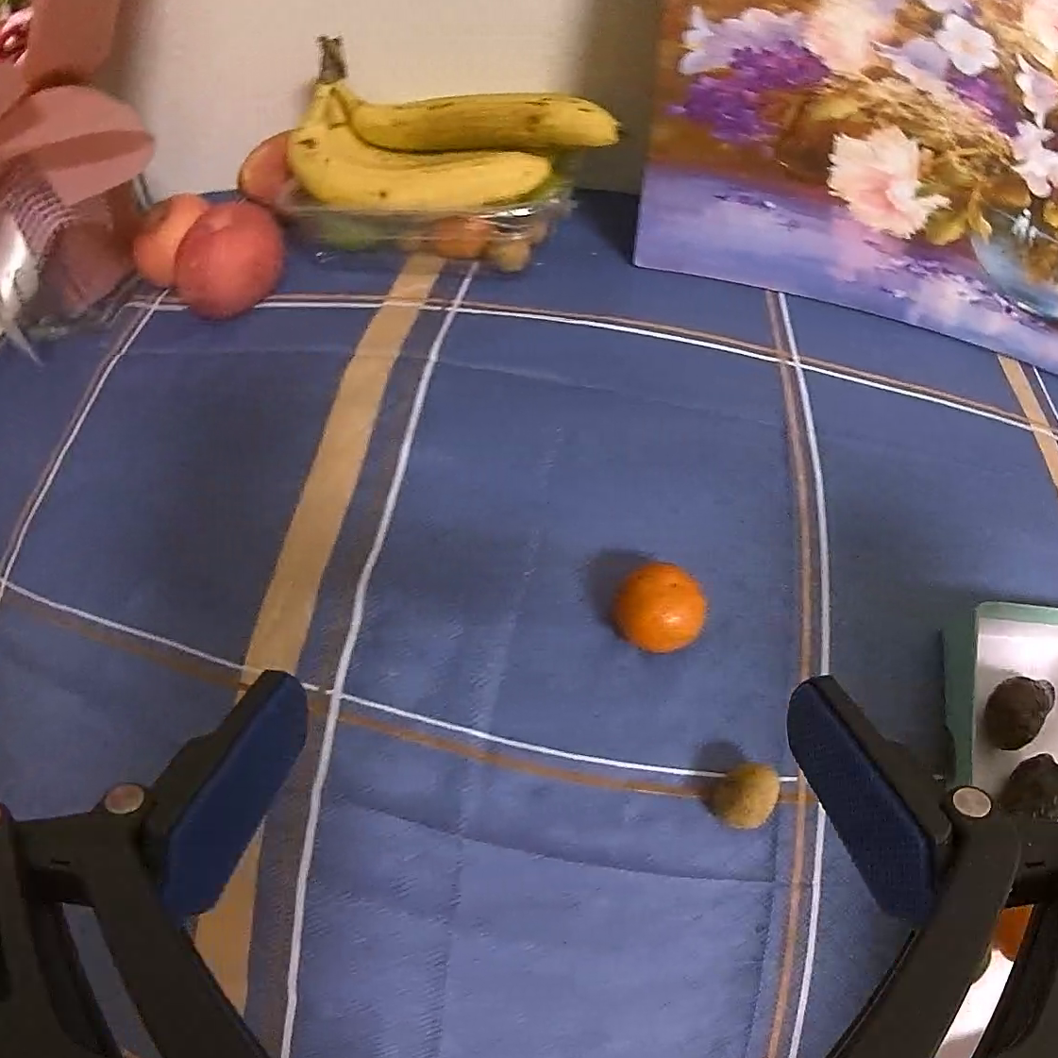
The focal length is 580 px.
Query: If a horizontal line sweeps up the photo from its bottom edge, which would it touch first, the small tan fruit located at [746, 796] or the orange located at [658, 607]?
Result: The small tan fruit
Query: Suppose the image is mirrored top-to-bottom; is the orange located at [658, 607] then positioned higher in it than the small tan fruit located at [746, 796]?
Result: No
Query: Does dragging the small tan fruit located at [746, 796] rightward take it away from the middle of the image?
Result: Yes
